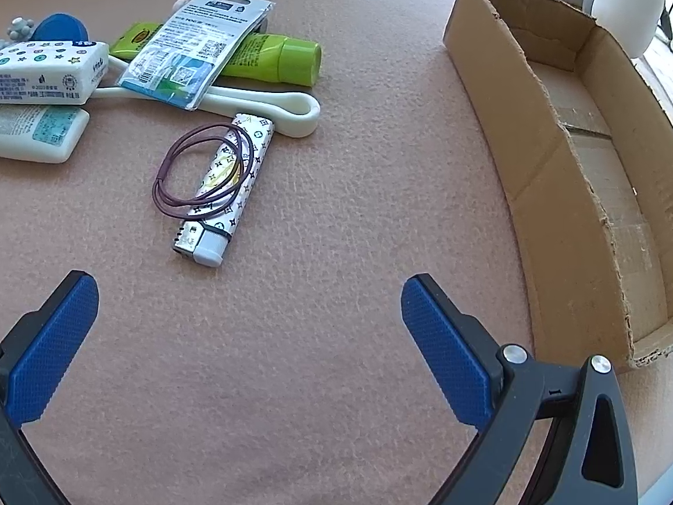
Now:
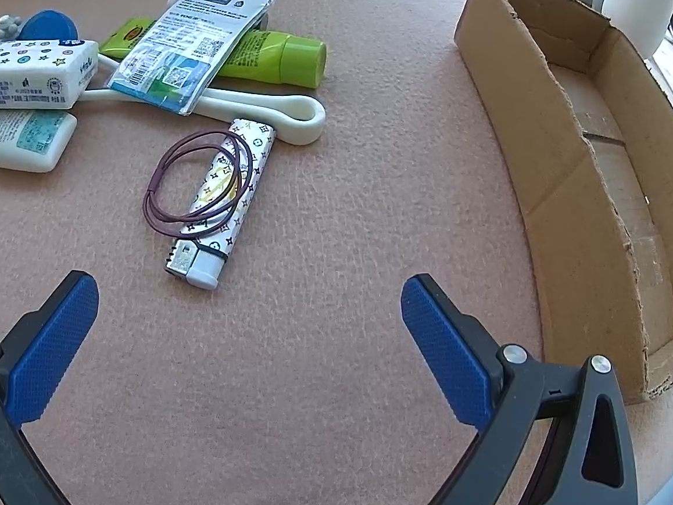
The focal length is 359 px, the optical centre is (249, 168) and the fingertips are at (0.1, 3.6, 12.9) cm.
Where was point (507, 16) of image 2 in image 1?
[490, 17]
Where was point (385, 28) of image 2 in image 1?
[377, 31]
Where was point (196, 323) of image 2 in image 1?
[201, 298]
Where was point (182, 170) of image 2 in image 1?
[188, 160]
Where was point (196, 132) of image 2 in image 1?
[201, 125]
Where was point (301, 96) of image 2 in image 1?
[298, 93]
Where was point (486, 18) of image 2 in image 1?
[471, 20]
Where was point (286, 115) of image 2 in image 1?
[284, 110]
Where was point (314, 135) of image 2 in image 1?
[310, 128]
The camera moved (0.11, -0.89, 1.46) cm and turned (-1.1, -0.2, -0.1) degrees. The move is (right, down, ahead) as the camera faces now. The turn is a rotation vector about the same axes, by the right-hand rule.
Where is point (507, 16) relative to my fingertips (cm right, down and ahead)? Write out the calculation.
Match in image 1: (490, 17)
Lens distortion: too large to triangulate
Depth ≈ 15.0 cm
Right of the camera ≈ 14.5 cm
Down from the camera ≈ -8.6 cm
Offset = (right, down, depth) - fingertips = (14.5, -8.6, 15.0) - (0.1, 3.6, 12.9) = (14.4, -12.2, 2.1) cm
Between the fingers? no
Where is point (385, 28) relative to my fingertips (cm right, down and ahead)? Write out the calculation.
Match in image 1: (377, 31)
Lens distortion: too large to triangulate
Depth ≈ 23.9 cm
Right of the camera ≈ 10.1 cm
Down from the camera ≈ -10.4 cm
Offset = (right, down, depth) - fingertips = (10.1, -10.4, 23.9) - (0.1, 3.6, 12.9) = (10.0, -14.0, 11.0) cm
Between the fingers? no
